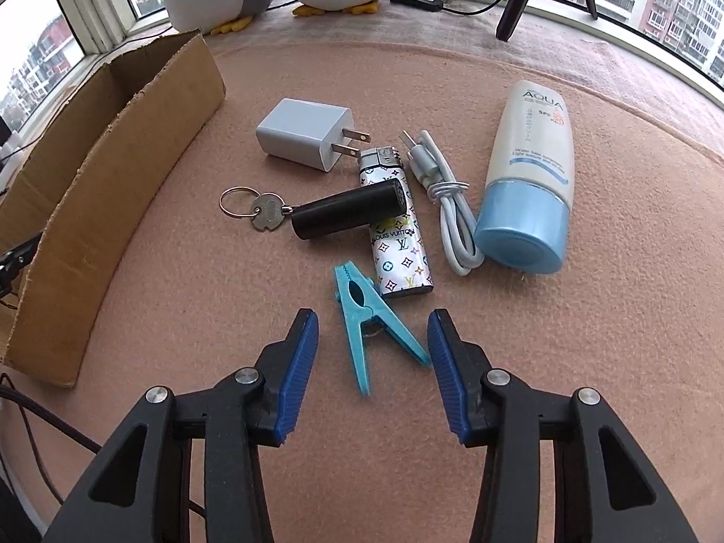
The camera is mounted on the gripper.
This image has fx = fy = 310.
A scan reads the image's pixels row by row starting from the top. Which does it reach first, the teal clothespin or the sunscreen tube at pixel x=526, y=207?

the sunscreen tube

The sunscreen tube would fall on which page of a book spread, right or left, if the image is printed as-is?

right

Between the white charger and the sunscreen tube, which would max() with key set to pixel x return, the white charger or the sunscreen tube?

the sunscreen tube

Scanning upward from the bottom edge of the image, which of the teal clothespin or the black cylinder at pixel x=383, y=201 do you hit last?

the black cylinder

